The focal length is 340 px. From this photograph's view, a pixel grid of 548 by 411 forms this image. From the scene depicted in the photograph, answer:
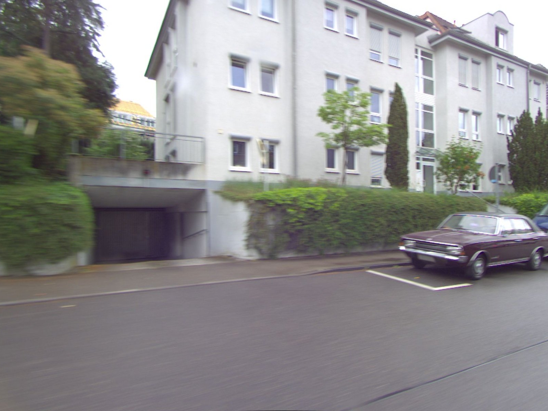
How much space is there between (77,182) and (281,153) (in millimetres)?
6879

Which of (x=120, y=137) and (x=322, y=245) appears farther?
(x=120, y=137)

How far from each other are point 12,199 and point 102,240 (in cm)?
1145

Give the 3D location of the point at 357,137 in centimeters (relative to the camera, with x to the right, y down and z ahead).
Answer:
(291, -229, 1169)

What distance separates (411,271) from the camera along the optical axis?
25.3 ft

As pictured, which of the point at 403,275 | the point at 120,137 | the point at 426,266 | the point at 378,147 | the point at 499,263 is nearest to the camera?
the point at 403,275

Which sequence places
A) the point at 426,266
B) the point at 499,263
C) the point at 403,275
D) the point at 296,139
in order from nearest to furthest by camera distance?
the point at 403,275 < the point at 426,266 < the point at 499,263 < the point at 296,139

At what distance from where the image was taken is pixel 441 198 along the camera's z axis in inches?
473

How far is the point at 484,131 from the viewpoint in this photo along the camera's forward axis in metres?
19.3

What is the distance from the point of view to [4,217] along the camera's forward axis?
20.8 feet

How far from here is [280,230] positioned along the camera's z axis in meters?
9.08

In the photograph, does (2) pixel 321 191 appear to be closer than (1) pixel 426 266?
No

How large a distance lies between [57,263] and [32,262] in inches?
17.1

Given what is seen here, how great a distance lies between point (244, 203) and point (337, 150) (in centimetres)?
636

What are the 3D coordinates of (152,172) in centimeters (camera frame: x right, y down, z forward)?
(-388, -102, 1096)

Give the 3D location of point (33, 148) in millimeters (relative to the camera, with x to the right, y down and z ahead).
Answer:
(-5656, -1297, 8143)

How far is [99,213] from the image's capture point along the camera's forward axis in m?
17.1

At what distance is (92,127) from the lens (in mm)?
8617

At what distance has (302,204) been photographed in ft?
30.3

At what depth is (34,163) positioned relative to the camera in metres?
8.74

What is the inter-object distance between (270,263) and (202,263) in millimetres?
1717

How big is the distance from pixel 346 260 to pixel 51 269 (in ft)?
23.5

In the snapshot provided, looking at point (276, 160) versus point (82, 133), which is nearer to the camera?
point (82, 133)
